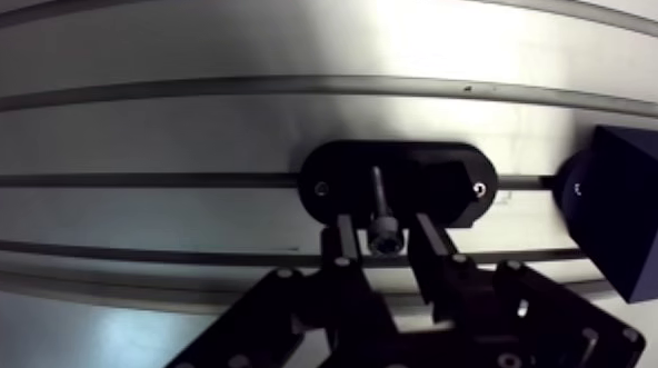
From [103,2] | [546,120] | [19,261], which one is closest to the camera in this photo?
[103,2]

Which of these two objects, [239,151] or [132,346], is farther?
[132,346]

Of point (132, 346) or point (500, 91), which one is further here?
point (132, 346)

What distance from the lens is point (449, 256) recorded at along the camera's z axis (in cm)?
14.2

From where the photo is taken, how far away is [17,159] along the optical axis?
20.8 cm

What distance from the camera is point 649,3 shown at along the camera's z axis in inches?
7.06

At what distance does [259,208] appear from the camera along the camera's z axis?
0.225 metres

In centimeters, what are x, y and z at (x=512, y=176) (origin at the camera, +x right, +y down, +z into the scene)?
(10.5, -0.5, 22.8)

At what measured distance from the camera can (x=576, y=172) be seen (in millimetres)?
212

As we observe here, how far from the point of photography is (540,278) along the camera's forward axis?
4.97 inches

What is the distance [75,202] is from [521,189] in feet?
0.858

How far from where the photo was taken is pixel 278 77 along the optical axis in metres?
0.201

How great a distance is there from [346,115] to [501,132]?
83 millimetres

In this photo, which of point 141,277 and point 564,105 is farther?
point 141,277

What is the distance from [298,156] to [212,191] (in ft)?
0.164

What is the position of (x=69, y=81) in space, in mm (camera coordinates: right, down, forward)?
(-138, -56, 192)

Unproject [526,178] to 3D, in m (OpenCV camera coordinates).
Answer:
(0.114, -0.004, 0.228)

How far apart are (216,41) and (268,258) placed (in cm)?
12.3

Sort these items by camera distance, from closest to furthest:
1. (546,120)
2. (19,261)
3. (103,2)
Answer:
(103,2)
(546,120)
(19,261)

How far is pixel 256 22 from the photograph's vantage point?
0.187 metres

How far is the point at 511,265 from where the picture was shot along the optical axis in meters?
0.133

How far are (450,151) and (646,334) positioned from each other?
262 mm

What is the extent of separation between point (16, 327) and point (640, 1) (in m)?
0.473
